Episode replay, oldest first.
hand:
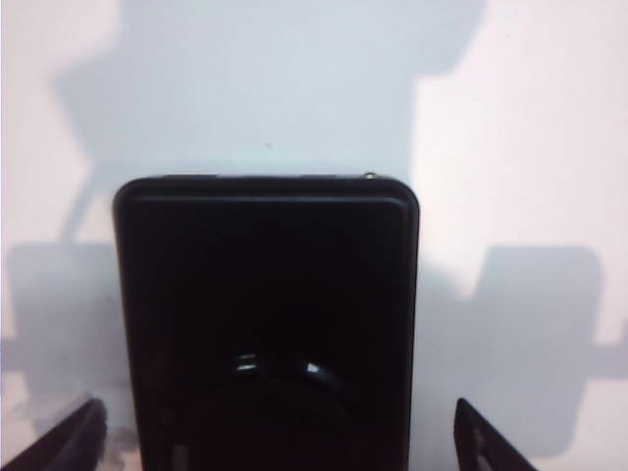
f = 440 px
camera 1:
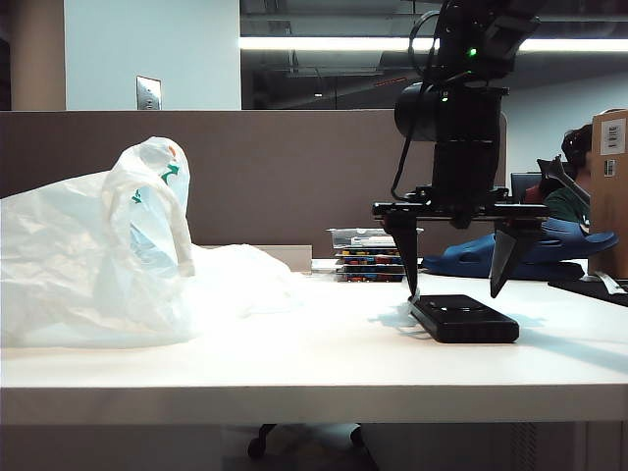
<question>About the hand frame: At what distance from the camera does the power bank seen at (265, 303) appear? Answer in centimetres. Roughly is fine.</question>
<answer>10 centimetres</answer>
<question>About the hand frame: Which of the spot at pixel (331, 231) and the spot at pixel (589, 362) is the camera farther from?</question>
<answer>the spot at pixel (589, 362)</answer>
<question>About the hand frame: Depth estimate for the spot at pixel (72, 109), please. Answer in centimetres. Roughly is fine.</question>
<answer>11 centimetres</answer>
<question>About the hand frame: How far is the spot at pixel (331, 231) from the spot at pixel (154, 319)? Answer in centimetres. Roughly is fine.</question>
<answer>5 centimetres</answer>
